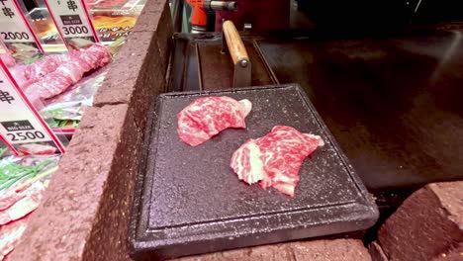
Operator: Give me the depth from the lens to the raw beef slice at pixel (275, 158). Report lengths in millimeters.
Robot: 399 mm
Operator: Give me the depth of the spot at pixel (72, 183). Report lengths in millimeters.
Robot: 312 mm
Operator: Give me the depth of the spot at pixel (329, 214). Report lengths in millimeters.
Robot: 351 mm
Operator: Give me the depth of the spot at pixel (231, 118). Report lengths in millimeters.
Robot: 443 mm
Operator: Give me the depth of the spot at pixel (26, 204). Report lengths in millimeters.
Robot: 361 mm
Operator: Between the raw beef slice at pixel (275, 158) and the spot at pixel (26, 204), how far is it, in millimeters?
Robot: 306 mm
